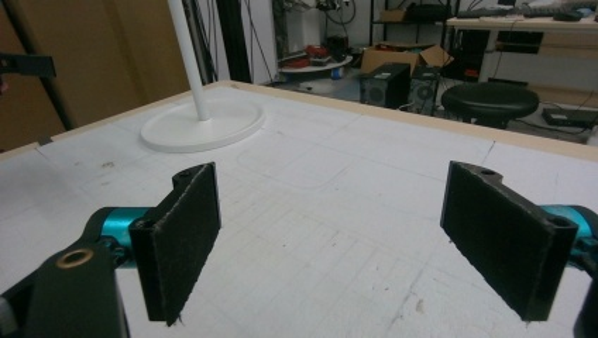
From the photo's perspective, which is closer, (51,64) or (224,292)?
(224,292)

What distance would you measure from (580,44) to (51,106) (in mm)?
2662

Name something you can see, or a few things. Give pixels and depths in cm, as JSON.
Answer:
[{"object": "base whole", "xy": [203, 126], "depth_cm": 50.5}, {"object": "stool", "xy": [490, 100], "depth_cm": 107.6}]

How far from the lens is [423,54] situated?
257.8 cm

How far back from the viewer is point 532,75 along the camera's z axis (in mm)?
1601

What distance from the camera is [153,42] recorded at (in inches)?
73.61

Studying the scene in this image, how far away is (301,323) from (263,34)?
2803 millimetres

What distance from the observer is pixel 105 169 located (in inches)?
16.71

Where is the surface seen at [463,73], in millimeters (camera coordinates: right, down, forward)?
(1439, -829, 2666)

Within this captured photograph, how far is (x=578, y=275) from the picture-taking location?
228 mm

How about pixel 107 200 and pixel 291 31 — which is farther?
pixel 291 31

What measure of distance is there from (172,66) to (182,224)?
7.240ft

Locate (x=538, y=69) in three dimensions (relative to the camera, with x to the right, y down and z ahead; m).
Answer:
(1.240, -0.513, 1.576)

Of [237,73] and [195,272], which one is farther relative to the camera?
[237,73]

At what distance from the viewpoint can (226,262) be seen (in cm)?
26.3

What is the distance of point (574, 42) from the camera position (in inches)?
59.33

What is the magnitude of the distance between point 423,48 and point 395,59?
19.13 inches

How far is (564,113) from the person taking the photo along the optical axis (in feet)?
5.695
